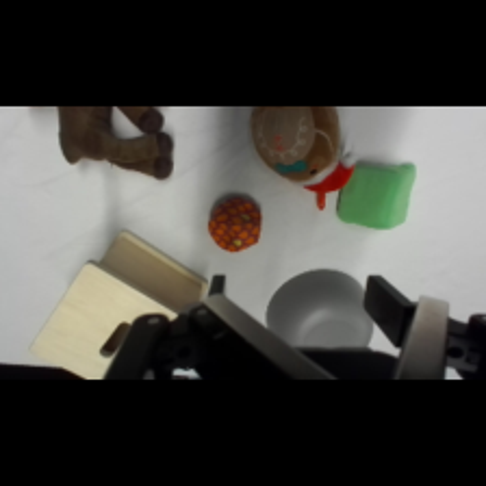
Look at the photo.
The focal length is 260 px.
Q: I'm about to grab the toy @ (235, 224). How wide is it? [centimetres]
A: 6.8 centimetres
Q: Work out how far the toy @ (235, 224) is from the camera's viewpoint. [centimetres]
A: 32.8 centimetres
